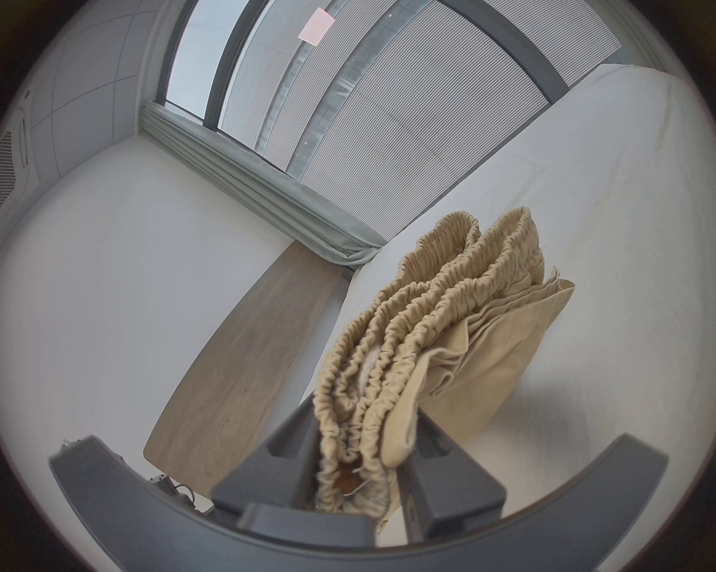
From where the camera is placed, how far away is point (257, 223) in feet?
3.921

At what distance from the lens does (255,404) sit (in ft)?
2.241

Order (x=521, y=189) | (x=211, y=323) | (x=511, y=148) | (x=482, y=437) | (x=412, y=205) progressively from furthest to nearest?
(x=412, y=205) → (x=211, y=323) → (x=511, y=148) → (x=521, y=189) → (x=482, y=437)

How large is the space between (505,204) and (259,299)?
108.5 cm

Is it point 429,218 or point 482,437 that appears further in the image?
point 429,218

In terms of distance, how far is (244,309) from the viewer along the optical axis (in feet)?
2.861

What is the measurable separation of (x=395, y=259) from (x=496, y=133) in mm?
865

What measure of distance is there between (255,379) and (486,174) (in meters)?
1.278

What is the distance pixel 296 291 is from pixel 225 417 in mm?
720

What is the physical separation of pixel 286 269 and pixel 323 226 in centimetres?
34.3

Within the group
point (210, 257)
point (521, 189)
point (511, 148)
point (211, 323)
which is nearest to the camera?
point (521, 189)

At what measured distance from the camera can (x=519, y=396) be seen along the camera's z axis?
0.597 feet

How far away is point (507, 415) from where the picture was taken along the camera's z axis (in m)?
0.179

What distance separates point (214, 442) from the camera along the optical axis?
520mm

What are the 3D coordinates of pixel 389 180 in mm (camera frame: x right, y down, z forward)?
(200, -657, 1094)

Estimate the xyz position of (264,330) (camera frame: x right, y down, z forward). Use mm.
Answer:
(-451, 215, 873)

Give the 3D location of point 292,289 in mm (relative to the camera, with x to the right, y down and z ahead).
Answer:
(-368, 16, 1062)

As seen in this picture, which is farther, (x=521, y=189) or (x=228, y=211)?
(x=228, y=211)

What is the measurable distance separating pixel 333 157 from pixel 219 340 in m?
1.228

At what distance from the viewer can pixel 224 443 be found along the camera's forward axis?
1.759 ft

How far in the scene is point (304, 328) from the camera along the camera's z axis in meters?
0.983

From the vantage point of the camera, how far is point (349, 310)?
96.2 cm
